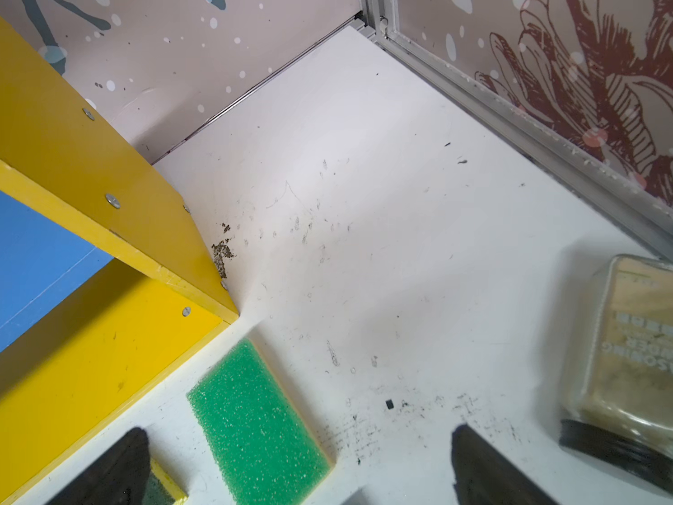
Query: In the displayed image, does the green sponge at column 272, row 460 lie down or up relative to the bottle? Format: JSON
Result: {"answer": "down"}
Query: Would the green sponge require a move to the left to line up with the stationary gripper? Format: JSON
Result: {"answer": false}
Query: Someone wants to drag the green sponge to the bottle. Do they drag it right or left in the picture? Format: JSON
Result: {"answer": "right"}
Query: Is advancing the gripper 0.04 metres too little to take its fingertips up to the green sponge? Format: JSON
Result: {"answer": true}
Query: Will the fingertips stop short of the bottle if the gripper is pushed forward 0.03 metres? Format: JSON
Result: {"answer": true}
